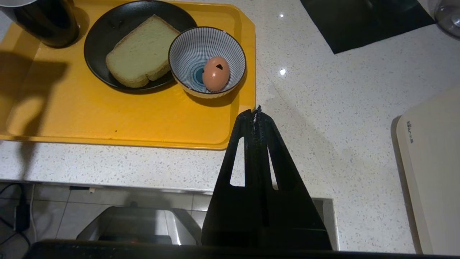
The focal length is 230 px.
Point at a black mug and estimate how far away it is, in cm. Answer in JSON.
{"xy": [44, 16], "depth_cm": 35.9}
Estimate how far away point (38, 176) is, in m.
0.344
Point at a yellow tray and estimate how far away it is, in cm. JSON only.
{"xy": [61, 107], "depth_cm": 38.1}
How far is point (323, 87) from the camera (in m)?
0.424
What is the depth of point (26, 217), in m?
1.113
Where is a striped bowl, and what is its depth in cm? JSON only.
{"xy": [202, 43], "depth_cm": 36.9}
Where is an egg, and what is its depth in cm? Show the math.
Position in the image: (216, 73)
Edges: (215, 57), (215, 91)
Span in the image = 91 - 57 = 34 px
Physical span ≈ 5.3 cm
Distance from the camera = focal length * physical span / span in the image = 230 * 5.3 / 34 = 35.9 cm
